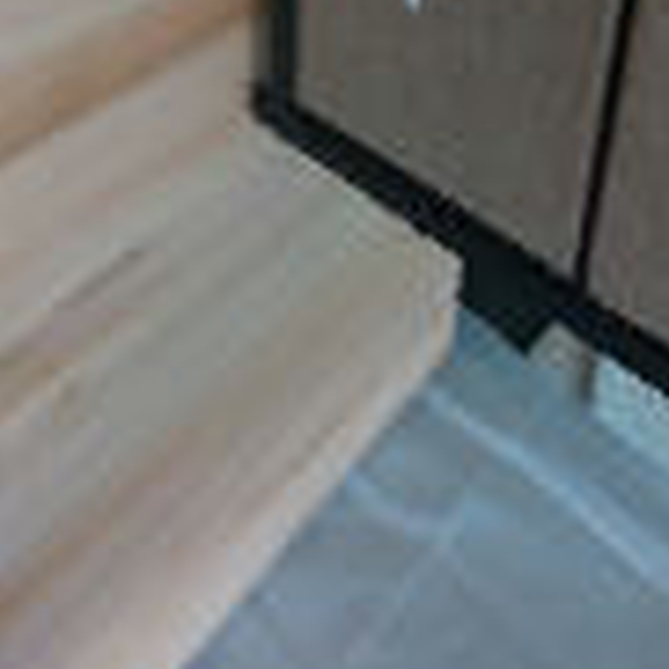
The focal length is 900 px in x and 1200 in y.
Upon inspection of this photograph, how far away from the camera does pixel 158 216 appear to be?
592 millimetres

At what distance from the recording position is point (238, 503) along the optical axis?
76.0 centimetres

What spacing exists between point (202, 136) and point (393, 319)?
0.327 m

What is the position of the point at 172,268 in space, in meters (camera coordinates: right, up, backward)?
(-0.110, 0.034, -0.616)

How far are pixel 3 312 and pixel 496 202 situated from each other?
0.282 metres

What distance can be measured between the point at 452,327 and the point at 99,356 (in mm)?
491

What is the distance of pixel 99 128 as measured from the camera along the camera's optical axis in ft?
1.754

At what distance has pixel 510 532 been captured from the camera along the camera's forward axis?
2.936ft

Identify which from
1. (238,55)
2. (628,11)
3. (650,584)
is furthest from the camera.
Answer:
(650,584)

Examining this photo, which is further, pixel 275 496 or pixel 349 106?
pixel 275 496

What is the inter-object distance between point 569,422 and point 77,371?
59.1 centimetres

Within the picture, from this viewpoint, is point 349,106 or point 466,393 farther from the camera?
point 466,393

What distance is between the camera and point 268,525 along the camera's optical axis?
2.645 feet

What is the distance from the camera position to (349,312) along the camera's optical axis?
0.812 m

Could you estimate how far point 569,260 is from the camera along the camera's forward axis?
0.484 metres

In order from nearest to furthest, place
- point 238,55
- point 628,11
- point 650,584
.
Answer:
1. point 628,11
2. point 238,55
3. point 650,584

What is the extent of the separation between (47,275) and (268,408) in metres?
0.256

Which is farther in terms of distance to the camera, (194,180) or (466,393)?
(466,393)

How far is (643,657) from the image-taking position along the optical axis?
83.2cm

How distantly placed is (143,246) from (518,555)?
465 millimetres

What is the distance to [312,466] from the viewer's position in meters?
0.839

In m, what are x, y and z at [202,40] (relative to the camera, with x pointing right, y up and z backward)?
(-0.084, 0.140, -0.577)

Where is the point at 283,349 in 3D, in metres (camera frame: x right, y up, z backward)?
(-0.042, -0.009, -0.748)
